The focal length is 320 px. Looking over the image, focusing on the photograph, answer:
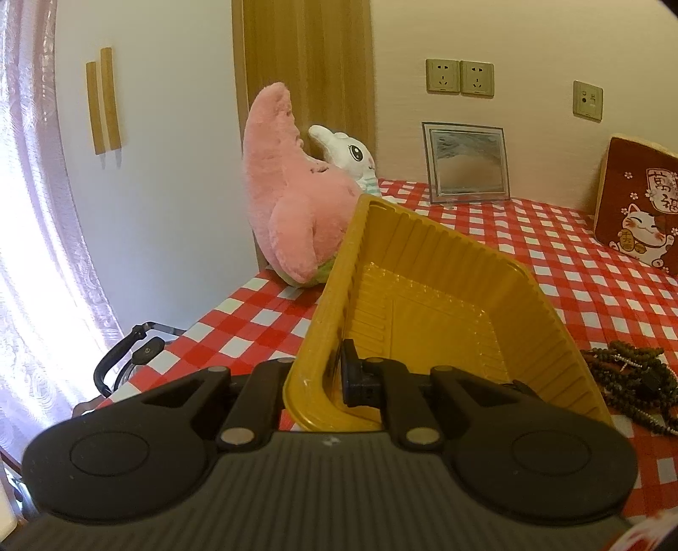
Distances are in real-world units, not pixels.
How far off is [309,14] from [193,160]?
0.314m

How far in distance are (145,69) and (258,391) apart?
0.562m

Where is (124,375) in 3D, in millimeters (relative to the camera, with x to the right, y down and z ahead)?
(-285, 149, 353)

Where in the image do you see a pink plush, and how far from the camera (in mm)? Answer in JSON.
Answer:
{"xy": [288, 191], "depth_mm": 328}

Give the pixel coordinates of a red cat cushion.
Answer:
[636, 204]

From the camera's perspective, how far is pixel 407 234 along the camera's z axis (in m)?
0.309

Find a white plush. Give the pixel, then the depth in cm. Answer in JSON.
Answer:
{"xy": [352, 157], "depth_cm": 47.8}

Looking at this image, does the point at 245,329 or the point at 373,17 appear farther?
the point at 373,17

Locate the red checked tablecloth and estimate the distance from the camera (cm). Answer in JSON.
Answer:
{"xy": [572, 271], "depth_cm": 39.0}

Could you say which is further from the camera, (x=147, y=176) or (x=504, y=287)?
(x=147, y=176)

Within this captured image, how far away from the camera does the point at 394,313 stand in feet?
0.873

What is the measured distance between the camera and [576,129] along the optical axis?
1.779 ft

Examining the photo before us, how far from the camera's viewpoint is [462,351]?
0.251 m

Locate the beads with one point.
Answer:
[627, 373]

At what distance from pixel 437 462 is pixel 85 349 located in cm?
129.4

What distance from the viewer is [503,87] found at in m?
0.588

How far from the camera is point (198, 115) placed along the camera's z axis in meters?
0.388

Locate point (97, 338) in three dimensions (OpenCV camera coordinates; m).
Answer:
(-0.877, 0.264, 0.936)

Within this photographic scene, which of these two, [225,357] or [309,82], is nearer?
[225,357]

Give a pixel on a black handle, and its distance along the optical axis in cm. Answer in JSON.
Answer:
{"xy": [107, 363], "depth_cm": 38.2}

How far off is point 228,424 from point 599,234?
2.286 ft

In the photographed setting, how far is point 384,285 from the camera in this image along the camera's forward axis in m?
0.302

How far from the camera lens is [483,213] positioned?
0.599m
